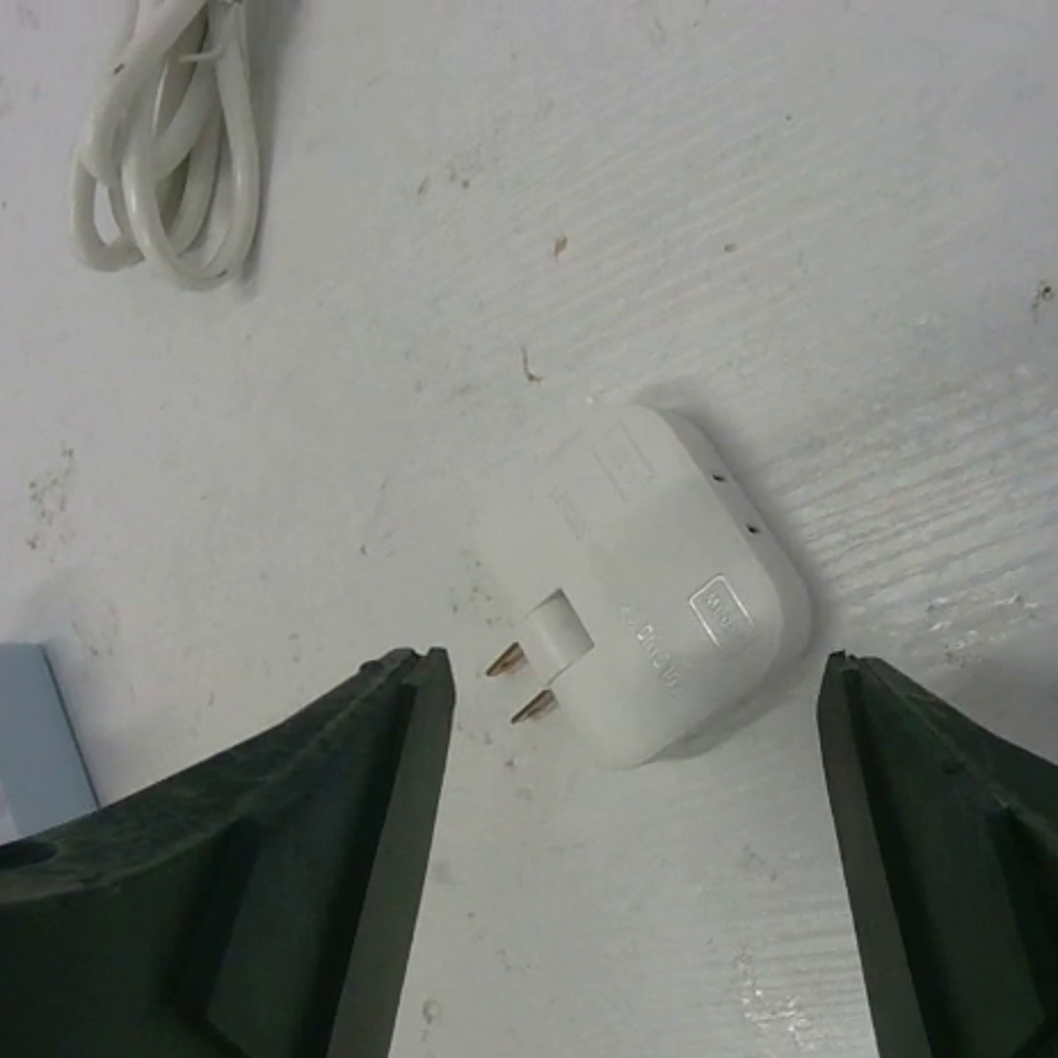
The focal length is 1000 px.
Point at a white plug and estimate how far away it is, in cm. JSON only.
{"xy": [634, 558], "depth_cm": 19.8}
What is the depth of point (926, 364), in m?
0.186
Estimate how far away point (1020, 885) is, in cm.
7.4
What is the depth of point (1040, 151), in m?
0.177
